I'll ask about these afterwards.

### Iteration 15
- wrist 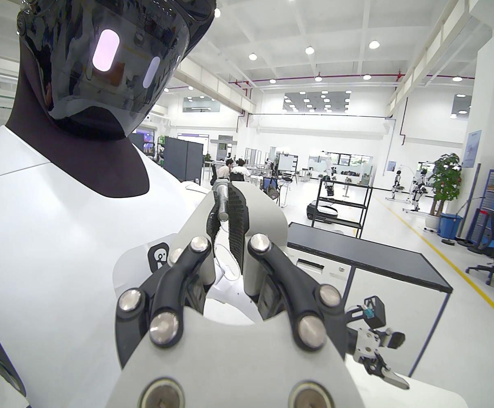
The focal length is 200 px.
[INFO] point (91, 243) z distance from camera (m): 0.18
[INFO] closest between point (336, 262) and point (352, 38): point (336, 262)
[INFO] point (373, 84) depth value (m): 5.76

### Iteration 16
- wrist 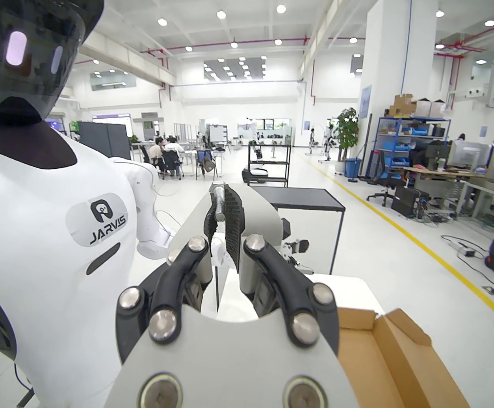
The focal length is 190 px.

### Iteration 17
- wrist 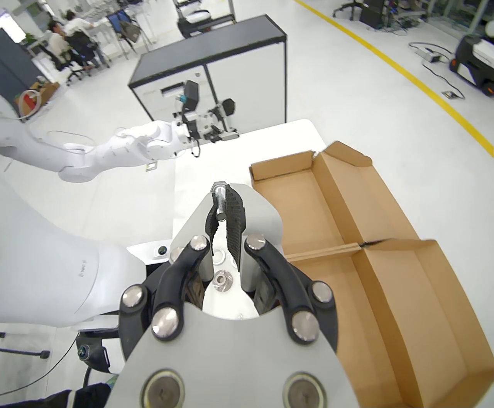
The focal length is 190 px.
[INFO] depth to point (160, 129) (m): 0.52
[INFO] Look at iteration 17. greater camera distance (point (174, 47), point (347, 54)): point (347, 54)

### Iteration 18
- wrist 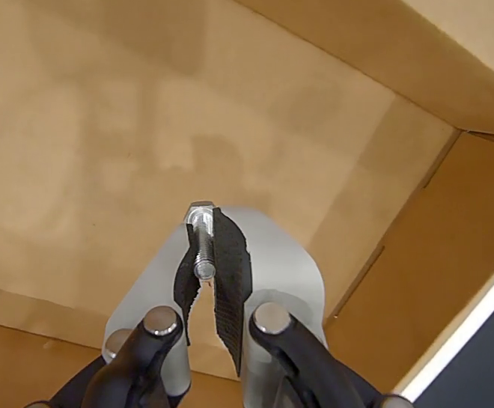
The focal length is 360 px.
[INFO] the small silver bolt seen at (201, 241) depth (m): 0.13
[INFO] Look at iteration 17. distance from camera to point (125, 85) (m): 2.88
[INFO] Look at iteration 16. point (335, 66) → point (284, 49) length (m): 1.81
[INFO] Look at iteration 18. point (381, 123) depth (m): 0.18
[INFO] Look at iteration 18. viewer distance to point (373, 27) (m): 0.12
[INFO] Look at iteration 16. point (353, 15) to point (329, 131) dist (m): 3.08
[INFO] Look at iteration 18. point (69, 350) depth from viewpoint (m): 0.20
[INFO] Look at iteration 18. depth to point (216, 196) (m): 0.19
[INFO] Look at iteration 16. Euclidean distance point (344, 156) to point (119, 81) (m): 7.37
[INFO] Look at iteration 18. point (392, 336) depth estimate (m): 0.18
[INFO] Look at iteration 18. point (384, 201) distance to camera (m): 0.20
